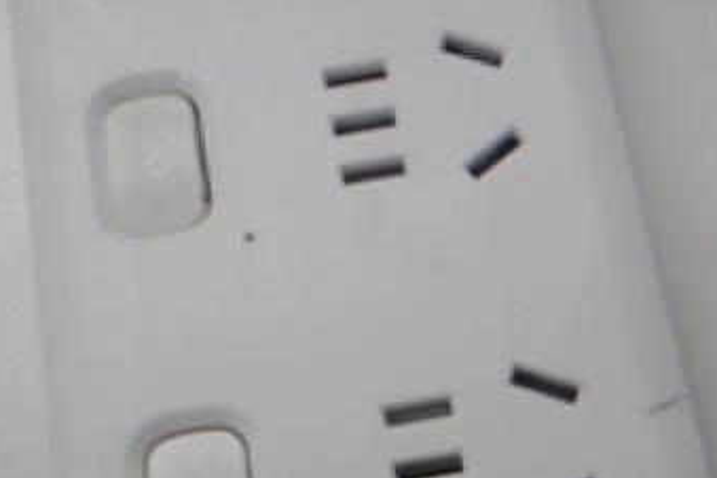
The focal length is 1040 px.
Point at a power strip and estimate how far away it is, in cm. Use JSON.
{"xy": [356, 292], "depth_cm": 12.8}
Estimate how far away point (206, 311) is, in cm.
12.8
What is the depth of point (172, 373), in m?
0.126
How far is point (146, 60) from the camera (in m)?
0.138
